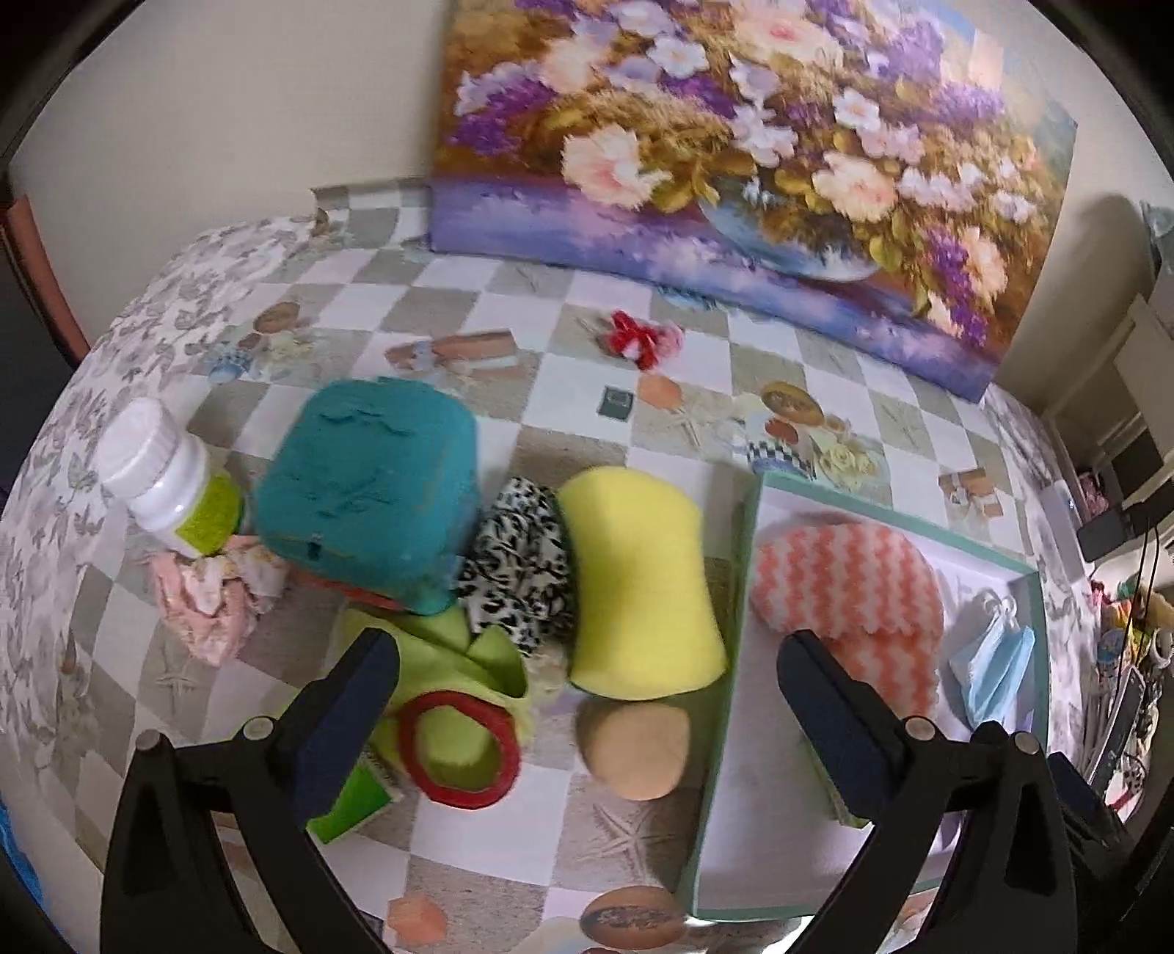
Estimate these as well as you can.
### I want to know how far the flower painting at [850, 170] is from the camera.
The camera is 24.2 centimeters from the flower painting at [850, 170].

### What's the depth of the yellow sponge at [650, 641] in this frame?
Around 16.2 centimeters.

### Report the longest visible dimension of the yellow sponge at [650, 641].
It measures roughly 9.6 centimeters.

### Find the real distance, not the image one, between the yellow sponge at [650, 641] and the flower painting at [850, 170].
Around 38.4 centimeters, point to point.

